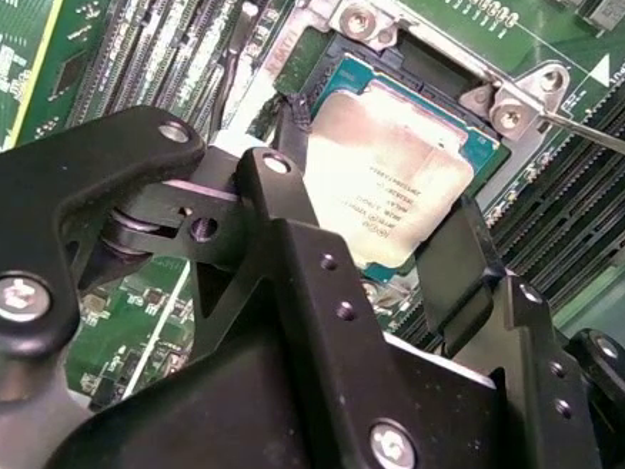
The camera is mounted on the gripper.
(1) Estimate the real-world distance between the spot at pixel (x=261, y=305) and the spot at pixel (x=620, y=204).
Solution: The spot at pixel (x=261, y=305) and the spot at pixel (x=620, y=204) are 0.122 metres apart.
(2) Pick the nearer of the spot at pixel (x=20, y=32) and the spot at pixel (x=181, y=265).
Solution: Of the two, the spot at pixel (x=20, y=32) and the spot at pixel (x=181, y=265), the one nearest the camera is the spot at pixel (x=20, y=32).
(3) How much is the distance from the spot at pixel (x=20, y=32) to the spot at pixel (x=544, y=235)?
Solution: The distance separating the spot at pixel (x=20, y=32) and the spot at pixel (x=544, y=235) is roughly 0.157 metres.
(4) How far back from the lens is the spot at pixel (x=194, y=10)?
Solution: The distance from the camera to the spot at pixel (x=194, y=10) comes out to 0.139 metres.
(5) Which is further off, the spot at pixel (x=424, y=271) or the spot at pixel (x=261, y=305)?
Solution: Checking the spot at pixel (x=424, y=271) against the spot at pixel (x=261, y=305), the farther from the camera turns out to be the spot at pixel (x=424, y=271).
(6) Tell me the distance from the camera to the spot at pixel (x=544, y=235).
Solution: From the lens, the spot at pixel (x=544, y=235) is about 0.169 metres away.
